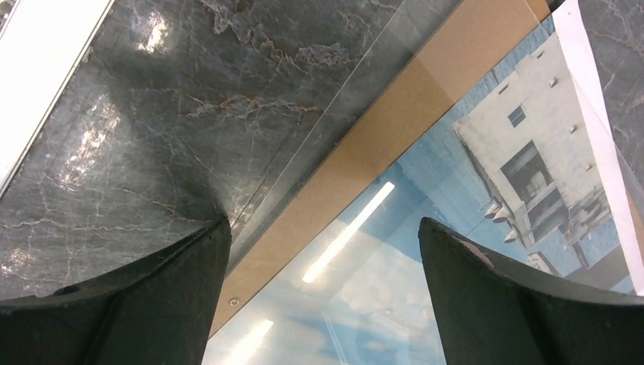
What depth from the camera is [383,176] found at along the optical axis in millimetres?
159

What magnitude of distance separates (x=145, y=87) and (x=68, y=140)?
0.033 meters

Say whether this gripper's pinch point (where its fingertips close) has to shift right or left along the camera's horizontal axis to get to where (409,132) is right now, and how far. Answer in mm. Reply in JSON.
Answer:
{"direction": "right", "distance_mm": 40}

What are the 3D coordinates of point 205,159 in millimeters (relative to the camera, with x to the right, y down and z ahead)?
(-49, -10, 132)

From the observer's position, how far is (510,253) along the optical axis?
22.6 centimetres

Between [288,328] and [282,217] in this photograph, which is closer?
[282,217]

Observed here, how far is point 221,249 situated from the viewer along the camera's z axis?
13.5 cm

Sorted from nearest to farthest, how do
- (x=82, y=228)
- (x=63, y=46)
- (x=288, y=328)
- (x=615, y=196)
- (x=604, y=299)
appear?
1. (x=604, y=299)
2. (x=63, y=46)
3. (x=82, y=228)
4. (x=288, y=328)
5. (x=615, y=196)

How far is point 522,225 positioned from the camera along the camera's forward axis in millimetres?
213

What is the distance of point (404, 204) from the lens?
0.172 metres

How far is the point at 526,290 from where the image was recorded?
2.76 inches

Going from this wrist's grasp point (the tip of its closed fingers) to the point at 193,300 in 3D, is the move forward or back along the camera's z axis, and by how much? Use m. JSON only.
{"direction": "back", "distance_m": 0.042}

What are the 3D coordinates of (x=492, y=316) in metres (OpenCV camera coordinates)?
(0.042, 0.034, 0.083)

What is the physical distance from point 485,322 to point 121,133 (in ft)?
0.438

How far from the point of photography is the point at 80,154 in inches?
4.64

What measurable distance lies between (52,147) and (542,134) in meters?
0.225

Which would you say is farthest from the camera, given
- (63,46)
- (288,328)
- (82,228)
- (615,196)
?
(615,196)

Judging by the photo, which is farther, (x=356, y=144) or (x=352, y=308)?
(x=352, y=308)

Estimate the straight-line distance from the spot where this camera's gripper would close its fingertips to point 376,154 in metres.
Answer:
0.041

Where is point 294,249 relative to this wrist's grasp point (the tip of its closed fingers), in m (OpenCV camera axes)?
(-0.015, 0.015, 0.015)

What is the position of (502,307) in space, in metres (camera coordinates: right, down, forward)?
(0.042, 0.030, 0.078)

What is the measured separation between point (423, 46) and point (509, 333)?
108 mm

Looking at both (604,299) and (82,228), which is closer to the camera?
(604,299)

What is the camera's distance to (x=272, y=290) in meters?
0.173

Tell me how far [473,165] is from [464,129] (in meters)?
0.024

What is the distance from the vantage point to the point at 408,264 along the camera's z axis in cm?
19.6

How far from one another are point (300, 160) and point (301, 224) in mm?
34
